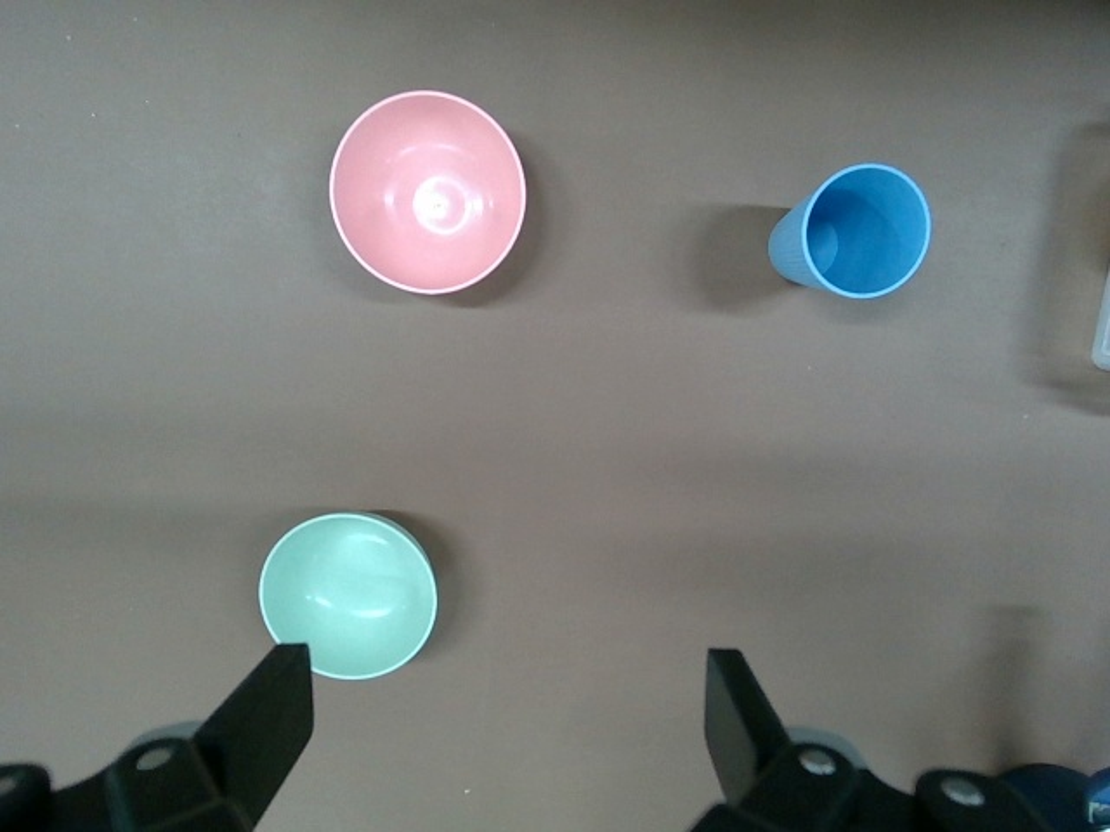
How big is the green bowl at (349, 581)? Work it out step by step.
Real span ≈ 13.4 cm
Edge pixels: (259, 596), (436, 596)
Span in pixels = 436 − 259 = 177 px
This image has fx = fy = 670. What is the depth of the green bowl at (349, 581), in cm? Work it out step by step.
Depth = focal length × real span / span in pixels = 670 × 13.4 / 177 = 50.7 cm
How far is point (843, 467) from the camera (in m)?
0.555
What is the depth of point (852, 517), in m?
0.561
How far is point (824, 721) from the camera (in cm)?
59.1
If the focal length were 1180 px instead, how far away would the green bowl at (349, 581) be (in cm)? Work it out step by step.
Depth = focal length × real span / span in pixels = 1180 × 13.4 / 177 = 89.3 cm
